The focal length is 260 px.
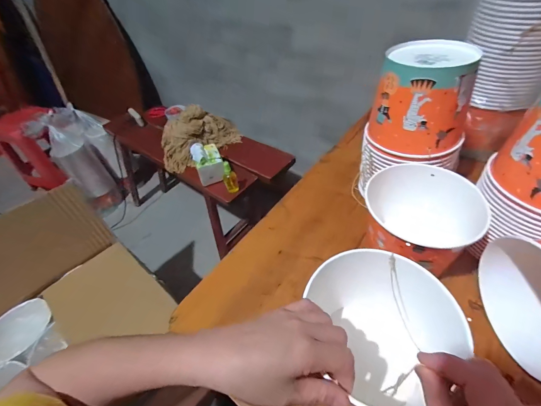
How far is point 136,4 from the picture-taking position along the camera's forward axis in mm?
1126

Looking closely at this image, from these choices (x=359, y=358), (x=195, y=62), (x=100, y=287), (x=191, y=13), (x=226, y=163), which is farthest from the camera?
(x=195, y=62)

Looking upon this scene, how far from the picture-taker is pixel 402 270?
0.318 m

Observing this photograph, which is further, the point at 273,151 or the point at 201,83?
the point at 201,83

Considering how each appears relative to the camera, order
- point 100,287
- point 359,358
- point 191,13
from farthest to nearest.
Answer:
point 191,13, point 100,287, point 359,358

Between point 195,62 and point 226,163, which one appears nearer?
point 226,163

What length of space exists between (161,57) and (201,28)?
30.3 cm

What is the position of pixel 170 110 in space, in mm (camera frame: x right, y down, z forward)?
(-493, -461, 1321)

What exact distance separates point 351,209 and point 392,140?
0.178 meters

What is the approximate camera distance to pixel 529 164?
12.67 inches

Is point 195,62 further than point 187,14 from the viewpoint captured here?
Yes

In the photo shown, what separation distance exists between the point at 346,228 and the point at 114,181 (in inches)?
59.27

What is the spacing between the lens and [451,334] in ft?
0.870

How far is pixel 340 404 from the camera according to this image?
230mm

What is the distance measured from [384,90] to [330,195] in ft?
0.831

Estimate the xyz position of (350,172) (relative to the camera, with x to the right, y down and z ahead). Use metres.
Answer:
(0.194, -0.075, 0.628)

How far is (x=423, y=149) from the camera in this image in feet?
1.352

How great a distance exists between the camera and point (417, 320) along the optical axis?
11.50 inches

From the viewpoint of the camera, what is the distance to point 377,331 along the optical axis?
377mm

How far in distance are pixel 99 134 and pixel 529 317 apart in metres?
1.755

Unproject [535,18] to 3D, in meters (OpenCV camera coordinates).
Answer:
(0.440, -0.306, 0.411)

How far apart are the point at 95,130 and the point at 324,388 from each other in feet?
5.479

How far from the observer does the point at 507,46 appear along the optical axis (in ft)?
1.472
